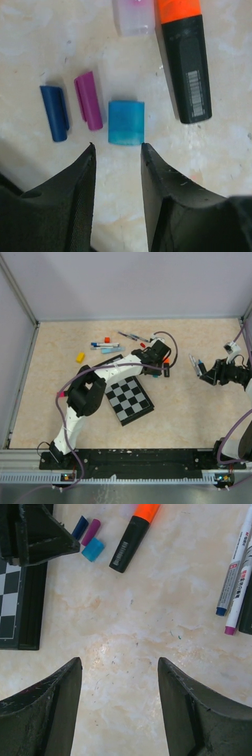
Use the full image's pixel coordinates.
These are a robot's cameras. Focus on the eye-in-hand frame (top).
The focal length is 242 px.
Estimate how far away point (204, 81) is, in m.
0.168
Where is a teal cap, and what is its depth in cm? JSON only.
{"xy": [126, 122], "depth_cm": 17.2}
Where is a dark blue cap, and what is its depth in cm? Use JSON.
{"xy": [55, 113], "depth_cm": 16.9}
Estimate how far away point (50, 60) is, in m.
0.170
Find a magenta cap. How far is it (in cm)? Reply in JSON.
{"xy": [88, 100], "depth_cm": 16.9}
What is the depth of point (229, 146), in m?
0.196
